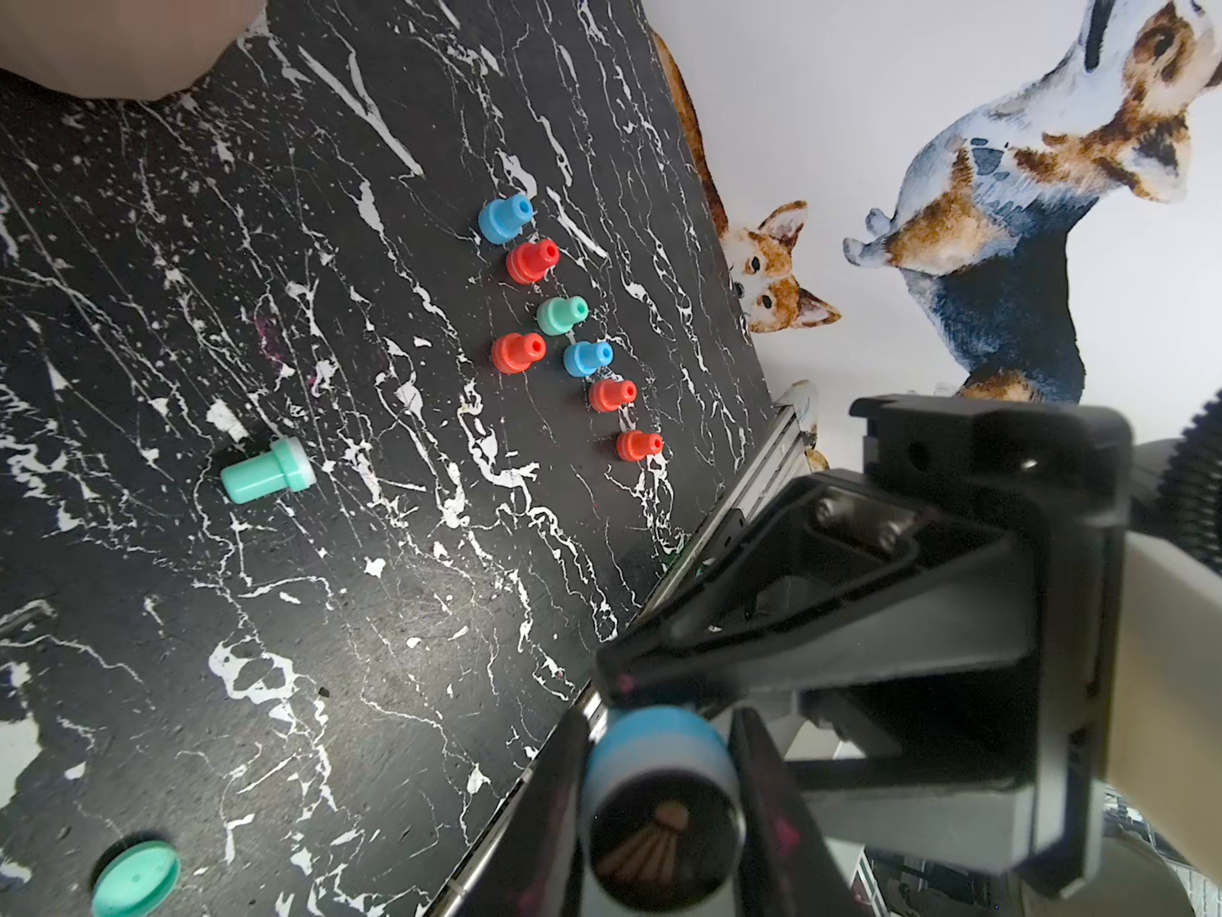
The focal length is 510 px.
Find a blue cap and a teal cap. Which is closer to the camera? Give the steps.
Blue cap: pixel (507, 215), depth ≈ 35.7 cm
Teal cap: pixel (140, 876), depth ≈ 22.2 cm
Comparison: 22.2 < 35.7
Closer: teal cap
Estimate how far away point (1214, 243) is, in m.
0.43
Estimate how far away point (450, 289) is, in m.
0.35
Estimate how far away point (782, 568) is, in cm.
13.8
